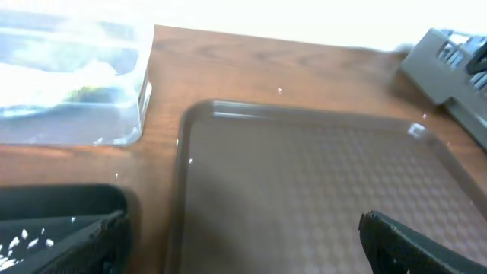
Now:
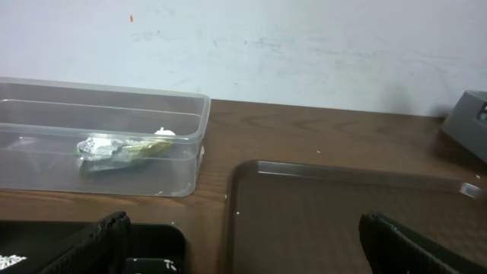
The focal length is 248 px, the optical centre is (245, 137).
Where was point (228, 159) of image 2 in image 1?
[181, 98]
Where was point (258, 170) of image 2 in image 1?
[213, 112]
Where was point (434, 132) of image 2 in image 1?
[394, 69]
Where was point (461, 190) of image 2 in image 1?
[409, 130]
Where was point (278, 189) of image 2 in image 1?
[235, 132]
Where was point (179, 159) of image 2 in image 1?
[117, 103]
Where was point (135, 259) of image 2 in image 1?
[73, 218]
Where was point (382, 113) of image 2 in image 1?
[347, 46]
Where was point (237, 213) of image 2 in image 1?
[190, 161]
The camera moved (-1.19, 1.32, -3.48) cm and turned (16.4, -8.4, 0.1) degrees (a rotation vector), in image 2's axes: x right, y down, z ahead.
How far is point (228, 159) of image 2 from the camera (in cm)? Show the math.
In image 1: (181, 98)
Lens distortion: small
With the camera's turn undone = (181, 98) rotated by (-16.4, 8.4, -0.1) degrees = (219, 170)
Parallax in y = 170 - 159 = 11 px
Pixels from centre = 170 - 137 = 33 px
Depth = (focal length * move down - pixels from centre * move ahead) / parallax = (248 * 1.32 - 33 * (-3.48)) / 11 = (327.36 - (-114.84)) / 11 = 442.2 / 11 = 40.2 cm
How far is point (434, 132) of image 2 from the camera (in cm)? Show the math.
In image 1: (394, 69)
Lens distortion: small
With the camera's turn undone = (394, 69) rotated by (-16.4, 8.4, -0.1) degrees = (441, 138)
Parallax in x = 441 - 434 = 7 px, too small to triangulate
Estimated depth ≈ 58.9 cm
